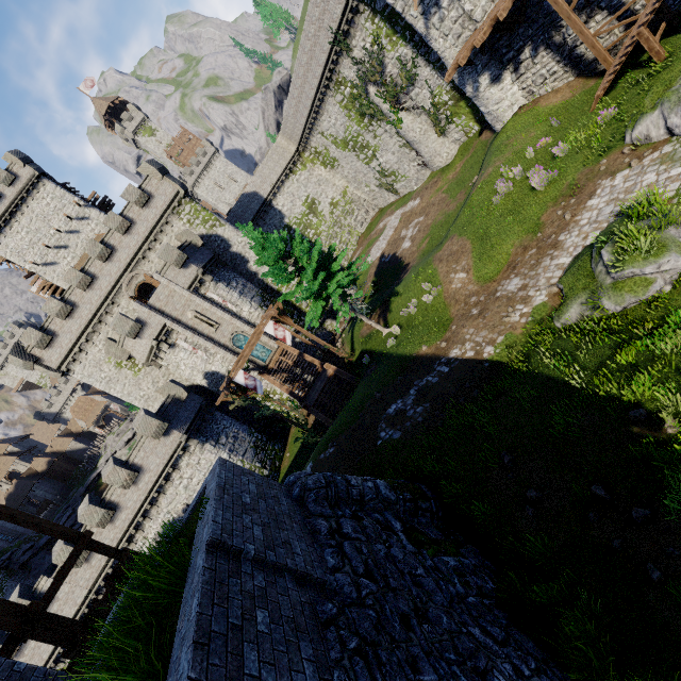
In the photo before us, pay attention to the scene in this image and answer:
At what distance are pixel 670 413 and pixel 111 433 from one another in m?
72.0

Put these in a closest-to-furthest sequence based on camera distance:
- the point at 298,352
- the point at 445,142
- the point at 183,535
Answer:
the point at 183,535
the point at 298,352
the point at 445,142

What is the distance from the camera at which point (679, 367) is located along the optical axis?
24.4 ft

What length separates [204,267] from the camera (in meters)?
30.5

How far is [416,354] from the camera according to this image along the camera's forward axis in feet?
57.1

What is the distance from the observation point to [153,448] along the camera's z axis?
2541 cm

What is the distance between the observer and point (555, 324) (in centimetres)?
1184

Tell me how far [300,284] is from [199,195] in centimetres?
6599

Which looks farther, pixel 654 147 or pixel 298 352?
pixel 298 352

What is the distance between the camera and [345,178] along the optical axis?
44.8 m

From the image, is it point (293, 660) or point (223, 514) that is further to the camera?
point (223, 514)

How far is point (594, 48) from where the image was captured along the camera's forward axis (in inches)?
627

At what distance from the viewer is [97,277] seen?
30562mm

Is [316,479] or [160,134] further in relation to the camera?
[160,134]

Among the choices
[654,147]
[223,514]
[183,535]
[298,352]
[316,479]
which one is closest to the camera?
[223,514]

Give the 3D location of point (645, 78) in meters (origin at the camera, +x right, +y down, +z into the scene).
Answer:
(12.77, -10.99, 14.27)

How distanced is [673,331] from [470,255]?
1102cm

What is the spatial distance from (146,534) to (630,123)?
3704cm

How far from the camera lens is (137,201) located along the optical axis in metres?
31.0

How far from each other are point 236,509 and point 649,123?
18124 mm

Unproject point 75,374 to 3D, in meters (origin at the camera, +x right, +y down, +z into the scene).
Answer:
(-23.85, 3.01, 30.59)

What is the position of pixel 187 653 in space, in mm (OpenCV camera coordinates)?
(-1473, 3023, 3285)

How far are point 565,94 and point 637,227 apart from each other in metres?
15.2
